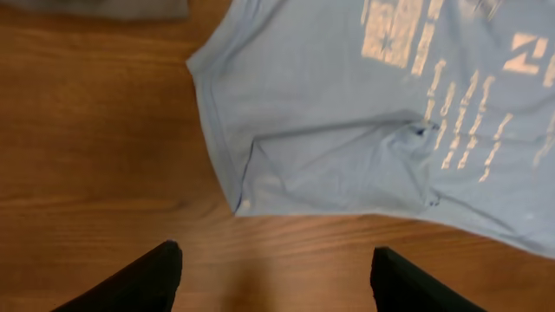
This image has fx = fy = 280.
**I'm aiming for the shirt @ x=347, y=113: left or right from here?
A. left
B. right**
B.

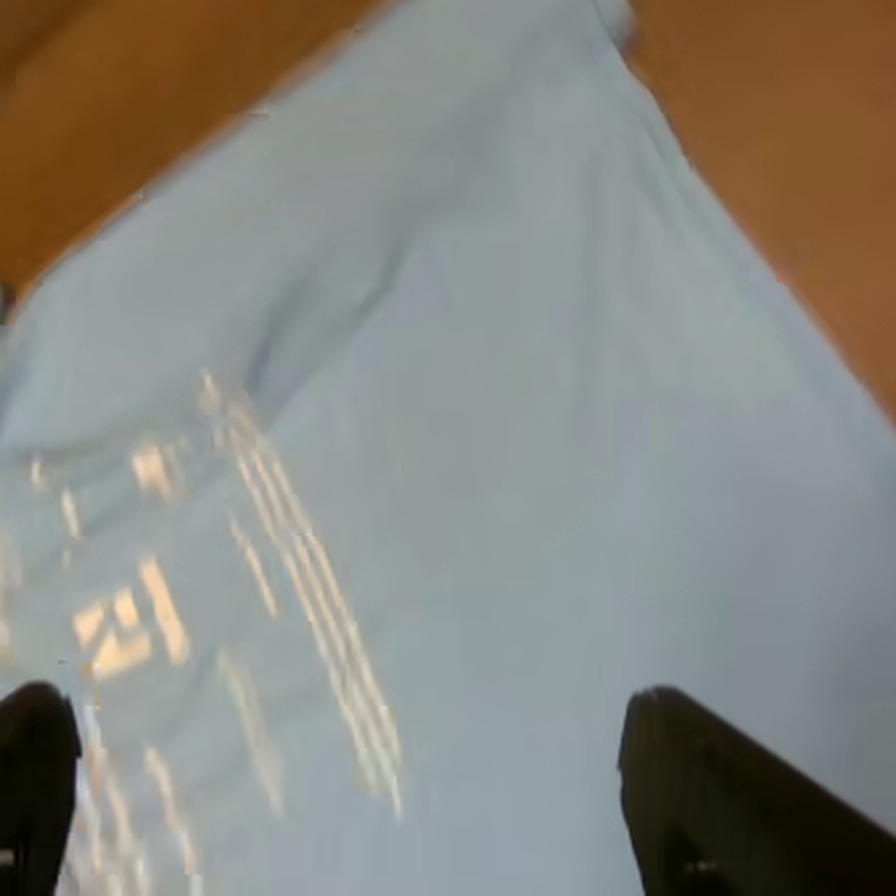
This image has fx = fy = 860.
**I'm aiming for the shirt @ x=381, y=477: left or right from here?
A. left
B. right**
B.

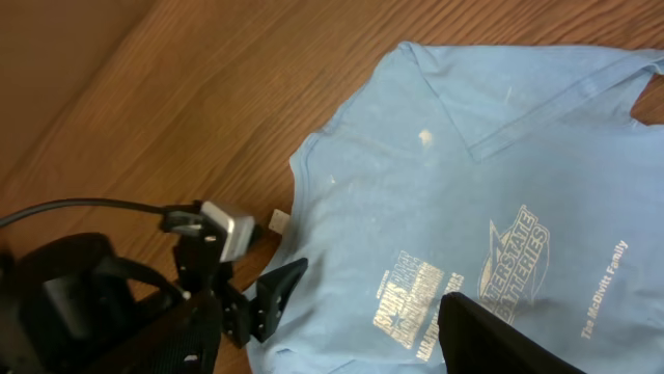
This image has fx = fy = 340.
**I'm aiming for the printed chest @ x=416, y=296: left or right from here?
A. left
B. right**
B.

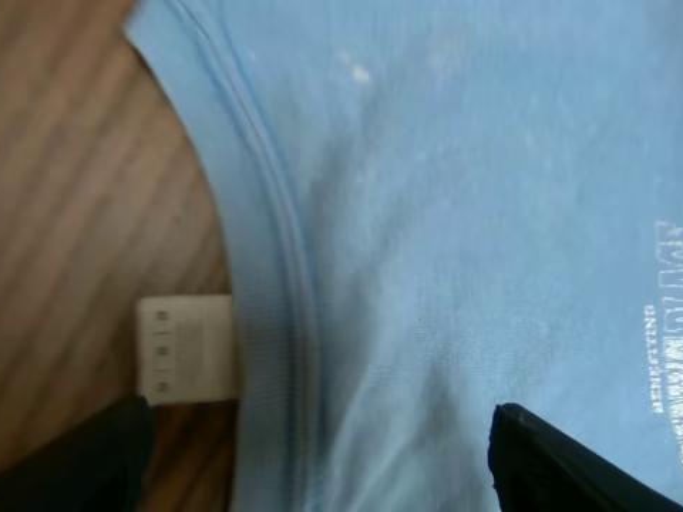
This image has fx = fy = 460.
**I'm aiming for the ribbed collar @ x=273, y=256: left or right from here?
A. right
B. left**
B.

